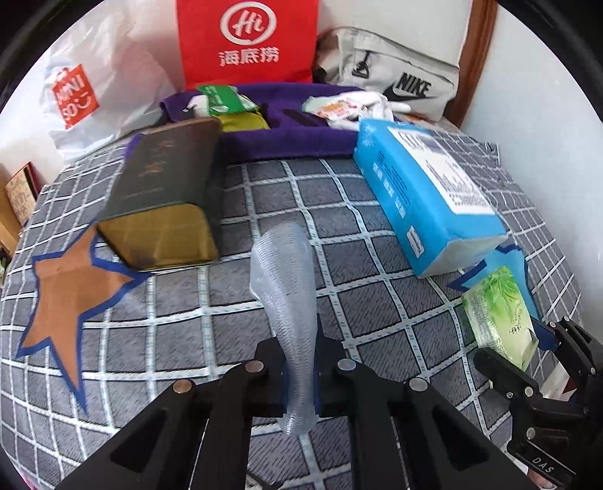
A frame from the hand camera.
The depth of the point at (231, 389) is 7 centimetres.
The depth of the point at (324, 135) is 21 centimetres.
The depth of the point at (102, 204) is 19 centimetres.
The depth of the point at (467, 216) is 13 centimetres.
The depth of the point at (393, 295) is 16 centimetres.
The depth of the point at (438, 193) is 14 centimetres.
